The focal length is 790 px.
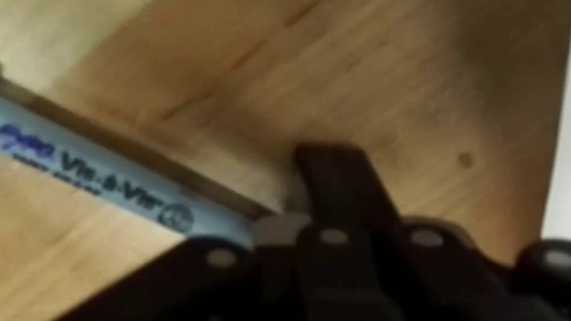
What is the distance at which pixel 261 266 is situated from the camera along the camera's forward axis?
126 millimetres

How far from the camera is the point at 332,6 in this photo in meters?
0.16

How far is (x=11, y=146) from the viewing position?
5.93 inches

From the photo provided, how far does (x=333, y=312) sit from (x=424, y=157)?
0.08 m

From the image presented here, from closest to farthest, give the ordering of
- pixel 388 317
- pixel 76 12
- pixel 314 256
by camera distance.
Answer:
pixel 388 317 < pixel 314 256 < pixel 76 12

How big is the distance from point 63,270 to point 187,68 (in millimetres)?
54

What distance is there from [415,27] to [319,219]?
1.92 inches

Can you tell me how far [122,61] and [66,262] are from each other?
0.157 ft

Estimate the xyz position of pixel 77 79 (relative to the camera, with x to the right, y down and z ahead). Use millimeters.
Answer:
(-42, -16, 155)

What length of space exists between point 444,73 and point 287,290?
0.07 m

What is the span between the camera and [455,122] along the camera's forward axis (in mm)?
170

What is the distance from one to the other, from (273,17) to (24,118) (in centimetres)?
5.3

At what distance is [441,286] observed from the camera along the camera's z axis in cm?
11.7

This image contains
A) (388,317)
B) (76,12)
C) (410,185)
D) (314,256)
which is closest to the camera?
(388,317)

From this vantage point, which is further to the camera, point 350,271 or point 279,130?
point 279,130

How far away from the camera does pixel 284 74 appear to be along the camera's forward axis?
0.528 feet

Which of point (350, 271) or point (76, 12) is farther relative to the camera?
point (76, 12)

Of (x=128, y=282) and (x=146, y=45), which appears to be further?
(x=146, y=45)

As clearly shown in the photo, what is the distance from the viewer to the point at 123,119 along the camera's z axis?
160 mm

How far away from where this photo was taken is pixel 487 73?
0.547 feet

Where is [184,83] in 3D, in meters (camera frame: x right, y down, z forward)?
(-0.021, -0.016, 0.159)

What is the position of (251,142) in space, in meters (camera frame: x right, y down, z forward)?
(-0.007, -0.004, 0.166)

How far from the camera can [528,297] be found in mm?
109
